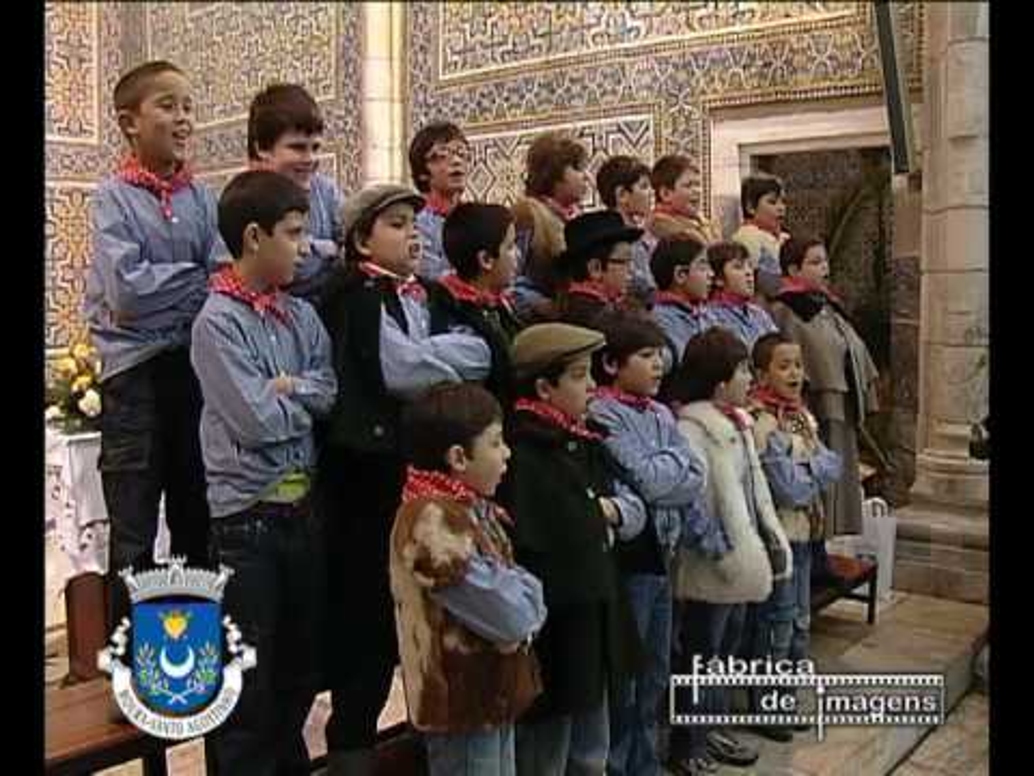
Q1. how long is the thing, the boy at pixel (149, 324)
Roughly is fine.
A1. 1.2 m

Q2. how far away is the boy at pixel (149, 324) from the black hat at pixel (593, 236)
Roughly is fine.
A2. 1.1 m

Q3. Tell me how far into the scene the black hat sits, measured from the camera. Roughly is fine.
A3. 4.2 m

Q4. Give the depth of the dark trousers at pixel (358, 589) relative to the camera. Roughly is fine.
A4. 3.8 m

